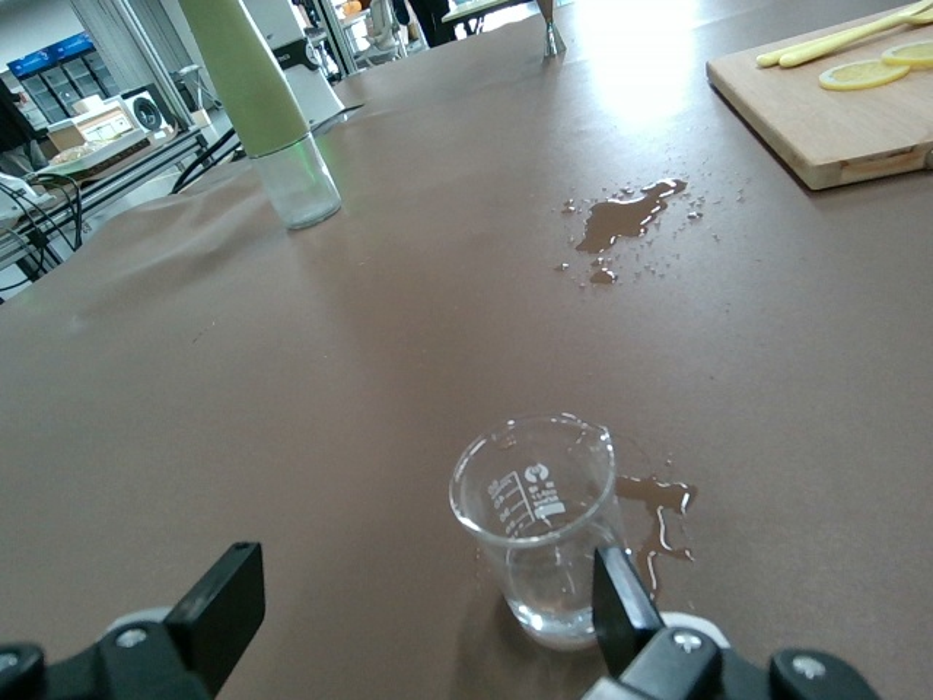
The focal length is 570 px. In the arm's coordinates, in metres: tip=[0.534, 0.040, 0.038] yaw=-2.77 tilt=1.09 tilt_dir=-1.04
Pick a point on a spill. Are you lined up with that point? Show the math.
Spill: pixel (662, 496)
Where the gripper would land if lowered straight down: (480, 635)
Offset right in the image ≈ 0.073 m
Offset up in the image ≈ 0.040 m
Image right, in the arm's axes = (cos(yaw), sin(yaw)) = (cos(-2.77), sin(-2.77)) = (-0.932, -0.363)
Image up, in the arm's axes = (-sin(yaw), cos(yaw)) = (0.363, -0.932)
Move = offset right × image right + offset up × image up = 0.073 × (-0.932, -0.363) + 0.040 × (0.363, -0.932) = (-0.054, -0.064) m
Target = tip + move = (0.534, 0.040) + (-0.054, -0.064) = (0.480, -0.024) m
Length of the move = √((-0.054)² + (-0.064)²) = 0.084 m
Lined up (within 0.02 m)? 0.084 ≥ 0.02, so no
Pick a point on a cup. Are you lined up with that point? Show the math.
Cup: pixel (532, 484)
Where the gripper would land if lowered straight down: (480, 635)
Offset right in the image ≈ 0.028 m
Offset up in the image ≈ 0.039 m
Image right, in the arm's axes = (cos(yaw), sin(yaw)) = (cos(-2.77), sin(-2.77)) = (-0.932, -0.363)
Image up, in the arm's axes = (-sin(yaw), cos(yaw)) = (0.363, -0.932)
Move = offset right × image right + offset up × image up = 0.028 × (-0.932, -0.363) + 0.039 × (0.363, -0.932) = (-0.012, -0.047) m
Target = tip + move = (0.534, 0.040) + (-0.012, -0.047) = (0.522, -0.007) m
Length of the move = √((-0.012)² + (-0.047)²) = 0.049 m
Lined up (within 0.02 m)? 0.049 ≥ 0.02, so no
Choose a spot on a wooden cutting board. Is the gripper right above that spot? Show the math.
Wooden cutting board: pixel (837, 139)
Where the gripper would land if lowered straight down: (480, 635)
Offset right in the image ≈ 0.256 m
Offset up in the image ≈ 0.272 m
Image right, in the arm's axes = (cos(yaw), sin(yaw)) = (cos(-2.77), sin(-2.77)) = (-0.932, -0.363)
Image up, in the arm's axes = (-sin(yaw), cos(yaw)) = (0.363, -0.932)
Move = offset right × image right + offset up × image up = 0.256 × (-0.932, -0.363) + 0.272 × (0.363, -0.932) = (-0.140, -0.346) m
Target = tip + move = (0.534, 0.040) + (-0.140, -0.346) = (0.394, -0.306) m
Length of the move = √((-0.140)² + (-0.346)²) = 0.373 m
Lined up (within 0.02 m)? 0.373 ≥ 0.02, so no
